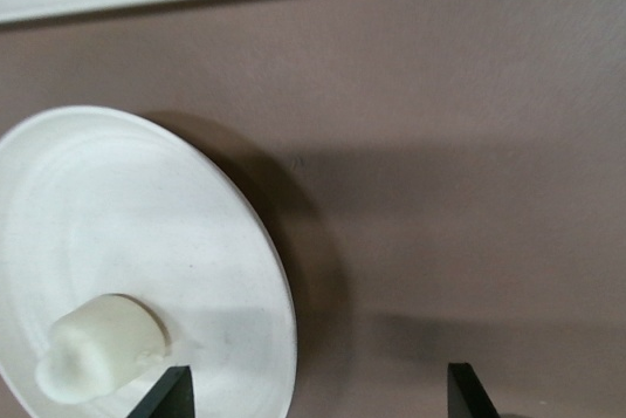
Q: Give the sideways, vertical and forward/back distances from the fingertips to the plate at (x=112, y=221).
A. right: 112 mm, then up: 45 mm, then forward: 78 mm
B. right: 112 mm, then down: 45 mm, then forward: 78 mm
C. left: 112 mm, then up: 45 mm, then forward: 78 mm
D. left: 112 mm, then down: 45 mm, then forward: 78 mm
A: C
Q: Say whether the arm needs to shift left or right to align with the bun.
A. left
B. right
A: A
Q: How far ahead of the fingertips, along the gripper's axis, is the bun?
A. 58 mm
B. 126 mm
A: A
